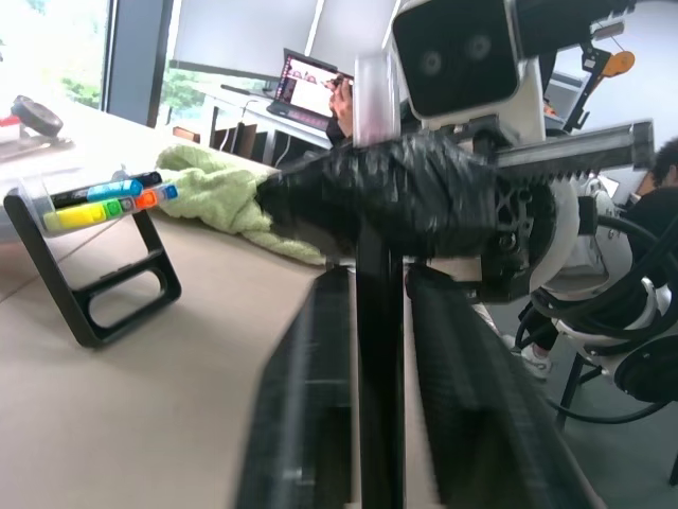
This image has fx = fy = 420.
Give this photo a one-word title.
Robotics

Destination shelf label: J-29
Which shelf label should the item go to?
Shelf J-29

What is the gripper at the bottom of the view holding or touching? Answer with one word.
Rod

Find the distance between the spot at (641, 158) and the camera.
10 cm.

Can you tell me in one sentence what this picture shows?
A robot arm works over a pale table with colourful markers in a holder and a light green cloth, while people and a laptop are in the background by the windows.

How much farther away does the spot at (81, 396) sit than the spot at pixel (380, 351)?
11 cm behind.

